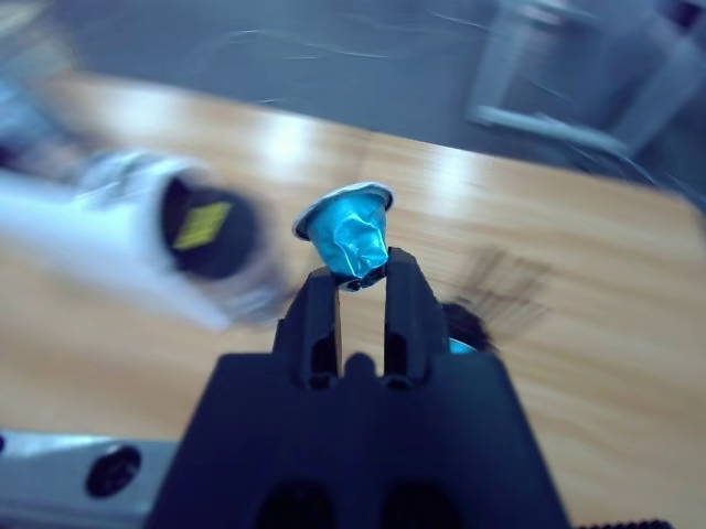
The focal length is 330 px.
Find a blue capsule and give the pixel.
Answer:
(351, 234)

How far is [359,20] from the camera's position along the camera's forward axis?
2037 mm

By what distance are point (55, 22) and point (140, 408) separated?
2.946 meters

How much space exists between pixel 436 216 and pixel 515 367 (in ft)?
0.804

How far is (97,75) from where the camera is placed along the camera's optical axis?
173.7 centimetres

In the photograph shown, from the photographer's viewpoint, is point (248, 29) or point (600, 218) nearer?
point (600, 218)

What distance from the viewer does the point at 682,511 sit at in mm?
356

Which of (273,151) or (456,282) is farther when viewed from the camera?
(273,151)

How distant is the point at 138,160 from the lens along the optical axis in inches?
10.09

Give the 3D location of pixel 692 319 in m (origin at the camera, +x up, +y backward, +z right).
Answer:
(-0.057, -0.461, 0.478)

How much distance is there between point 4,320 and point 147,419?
0.248 meters

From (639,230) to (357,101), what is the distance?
153.4 centimetres

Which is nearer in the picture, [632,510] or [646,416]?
[632,510]

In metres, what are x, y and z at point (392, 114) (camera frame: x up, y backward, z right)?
(0.854, -1.683, 0.157)

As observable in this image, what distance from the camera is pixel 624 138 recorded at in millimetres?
1682

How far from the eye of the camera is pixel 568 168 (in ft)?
5.199

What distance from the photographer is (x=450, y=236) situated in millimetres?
499

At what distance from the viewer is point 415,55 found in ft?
6.257
